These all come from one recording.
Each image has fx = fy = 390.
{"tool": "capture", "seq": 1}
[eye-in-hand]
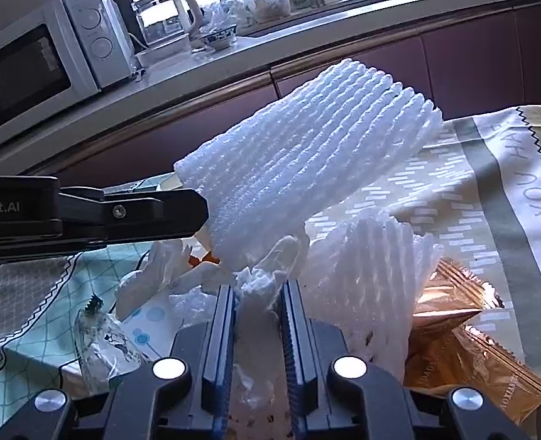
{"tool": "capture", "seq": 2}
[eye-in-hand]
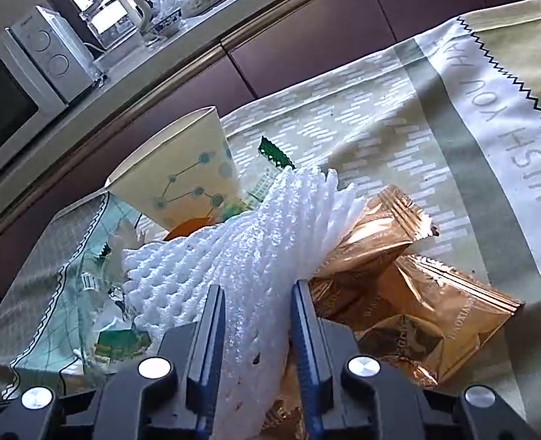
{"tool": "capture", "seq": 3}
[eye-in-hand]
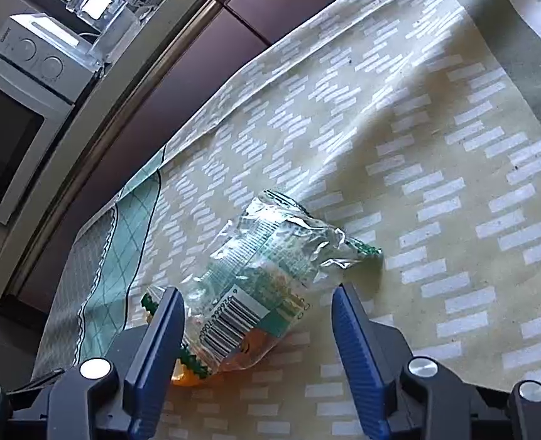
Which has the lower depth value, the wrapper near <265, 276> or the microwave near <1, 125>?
wrapper

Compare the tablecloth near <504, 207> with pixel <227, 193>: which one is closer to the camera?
tablecloth near <504, 207>

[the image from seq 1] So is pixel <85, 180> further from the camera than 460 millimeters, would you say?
Yes.

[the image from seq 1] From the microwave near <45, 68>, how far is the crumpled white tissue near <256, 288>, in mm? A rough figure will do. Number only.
842

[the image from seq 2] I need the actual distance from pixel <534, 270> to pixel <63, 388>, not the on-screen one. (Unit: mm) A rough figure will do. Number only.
294

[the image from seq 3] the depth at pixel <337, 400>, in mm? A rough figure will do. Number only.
116

